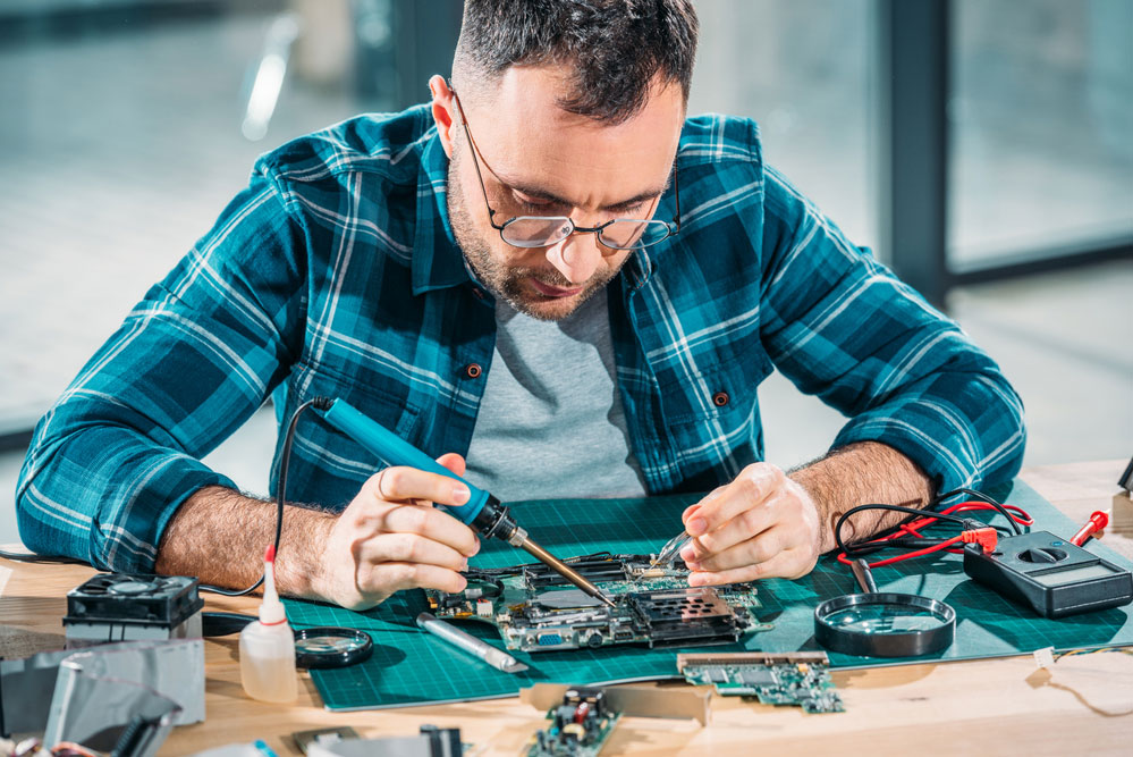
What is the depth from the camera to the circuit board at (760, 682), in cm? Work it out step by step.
Opposite edges: (687, 682), (832, 682)
True size across the line of sight ≈ 9.8 cm
Size in the image = 832 − 687 = 145 px
Focal length ≈ 2810 px
Distance = focal length × true size ÷ size in the image = 2810 × 9.8 ÷ 145 = 189.9 cm
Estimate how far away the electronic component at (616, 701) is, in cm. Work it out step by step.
Opposite edges: (520, 691), (709, 707)
True size across the line of sight ≈ 12.6 cm
Size in the image = √((709 − 520)² + (707 − 691)²) = 190 px
Distance = focal length × true size ÷ size in the image = 2810 × 12.6 ÷ 190 = 186.3 cm
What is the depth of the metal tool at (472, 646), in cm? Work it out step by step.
Opposite edges: (417, 617), (523, 671)
True size across the line of sight ≈ 8.3 cm
Size in the image = √((523 − 417)² + (671 − 617)²) = 119 px
Distance = focal length × true size ÷ size in the image = 2810 × 8.3 ÷ 119 = 196.0 cm
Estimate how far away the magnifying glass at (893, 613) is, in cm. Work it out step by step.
Opposite edges: (814, 613), (955, 613)
True size across the line of sight ≈ 10.0 cm
Size in the image = 955 − 814 = 141 px
Distance = focal length × true size ÷ size in the image = 2810 × 10.0 ÷ 141 = 199.3 cm
